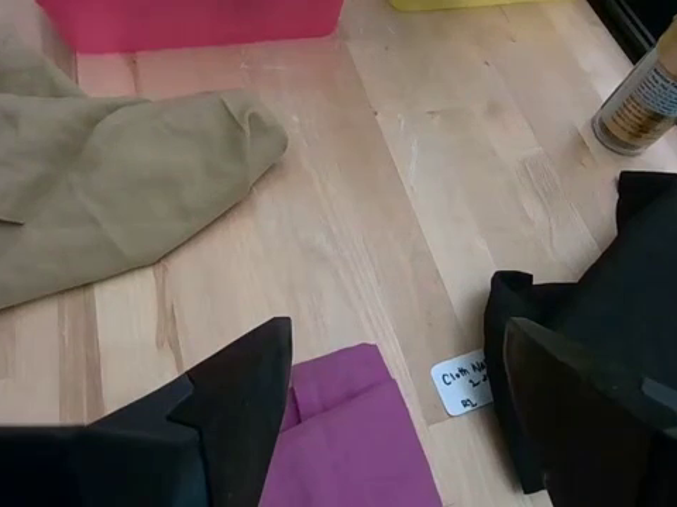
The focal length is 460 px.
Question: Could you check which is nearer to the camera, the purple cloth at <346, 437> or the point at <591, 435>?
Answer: the point at <591, 435>

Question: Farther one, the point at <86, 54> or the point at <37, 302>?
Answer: the point at <86, 54>

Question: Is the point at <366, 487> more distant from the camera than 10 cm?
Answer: yes

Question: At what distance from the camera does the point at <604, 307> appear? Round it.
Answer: ~29 cm

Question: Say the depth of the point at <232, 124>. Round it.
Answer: ~32 cm

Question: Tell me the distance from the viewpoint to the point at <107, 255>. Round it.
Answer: ~30 cm

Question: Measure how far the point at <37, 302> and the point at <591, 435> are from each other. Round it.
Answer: ~33 cm

